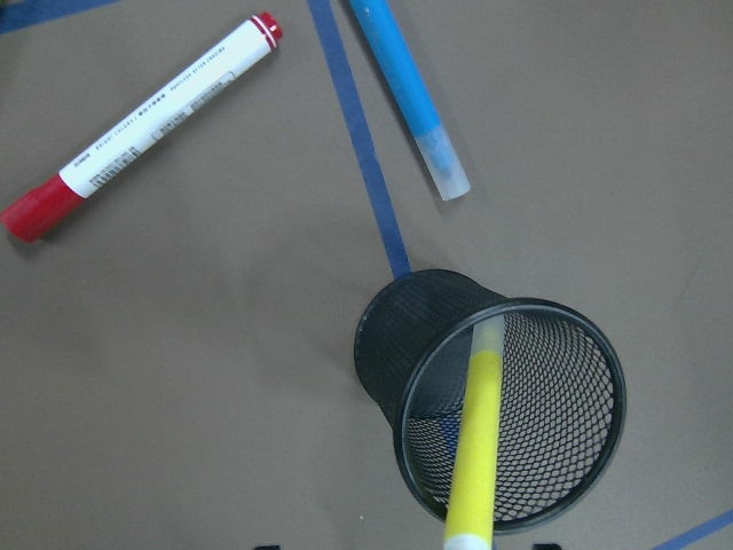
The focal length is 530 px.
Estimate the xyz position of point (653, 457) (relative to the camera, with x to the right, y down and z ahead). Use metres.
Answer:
(0.175, 0.110, 0.323)

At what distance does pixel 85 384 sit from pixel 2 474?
0.190 feet

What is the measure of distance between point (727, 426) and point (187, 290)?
33.2 cm

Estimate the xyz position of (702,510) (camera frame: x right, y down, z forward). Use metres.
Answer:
(0.214, 0.149, 0.337)

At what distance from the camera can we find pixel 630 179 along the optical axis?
29.2cm

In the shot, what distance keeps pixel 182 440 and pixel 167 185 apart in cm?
12.5

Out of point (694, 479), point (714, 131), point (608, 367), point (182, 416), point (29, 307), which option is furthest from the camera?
point (694, 479)

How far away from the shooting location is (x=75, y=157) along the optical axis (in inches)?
9.25

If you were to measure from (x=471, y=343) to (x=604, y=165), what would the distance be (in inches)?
4.76

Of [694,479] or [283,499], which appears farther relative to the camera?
[694,479]

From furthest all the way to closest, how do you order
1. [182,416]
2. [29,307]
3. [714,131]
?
1. [714,131]
2. [182,416]
3. [29,307]

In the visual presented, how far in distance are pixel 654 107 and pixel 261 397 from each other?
0.260m

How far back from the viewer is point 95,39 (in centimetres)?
22.9

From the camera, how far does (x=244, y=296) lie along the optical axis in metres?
0.259

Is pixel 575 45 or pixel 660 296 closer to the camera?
pixel 575 45

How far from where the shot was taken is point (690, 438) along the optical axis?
12.84 inches

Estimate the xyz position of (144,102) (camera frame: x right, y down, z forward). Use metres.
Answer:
(-0.096, -0.075, 0.229)

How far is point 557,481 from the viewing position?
0.695 feet

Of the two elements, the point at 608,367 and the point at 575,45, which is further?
the point at 575,45

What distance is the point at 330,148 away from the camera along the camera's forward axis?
25.6cm

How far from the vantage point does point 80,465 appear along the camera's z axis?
0.839 ft

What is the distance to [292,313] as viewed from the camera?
265 mm

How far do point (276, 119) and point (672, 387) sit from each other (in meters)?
0.275
